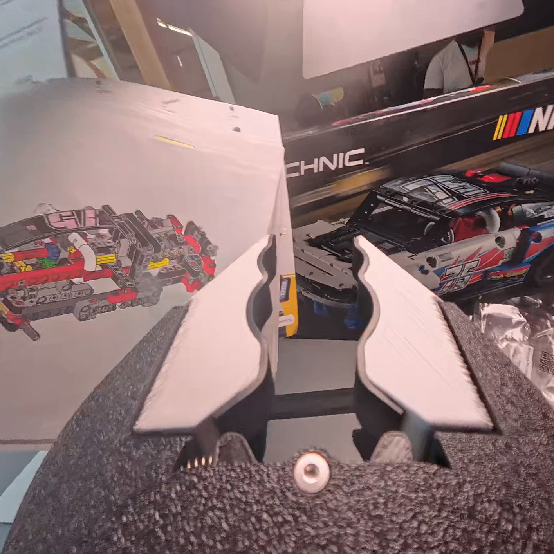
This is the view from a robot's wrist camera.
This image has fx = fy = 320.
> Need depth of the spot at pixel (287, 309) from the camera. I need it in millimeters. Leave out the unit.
220
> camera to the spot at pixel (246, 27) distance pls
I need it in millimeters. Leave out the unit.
251
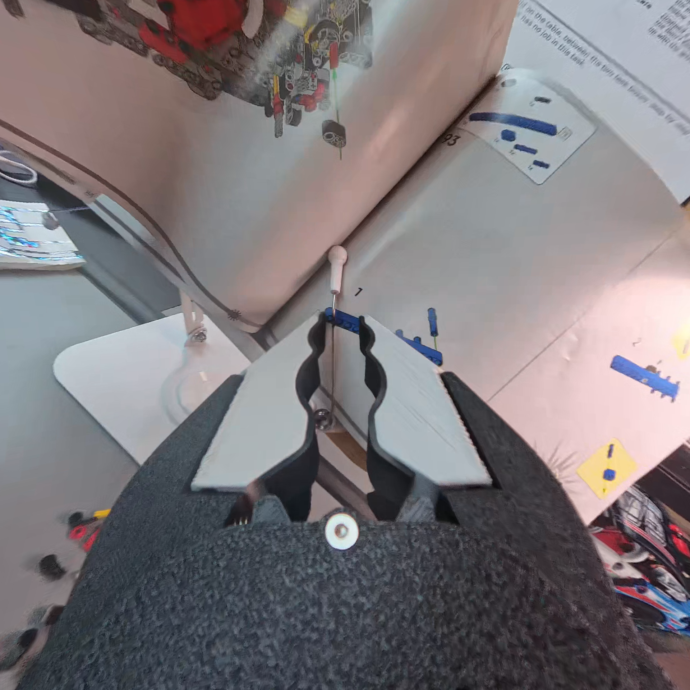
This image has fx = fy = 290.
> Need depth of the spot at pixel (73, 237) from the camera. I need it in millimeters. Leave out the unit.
346
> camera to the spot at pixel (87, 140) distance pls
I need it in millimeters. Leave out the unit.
107
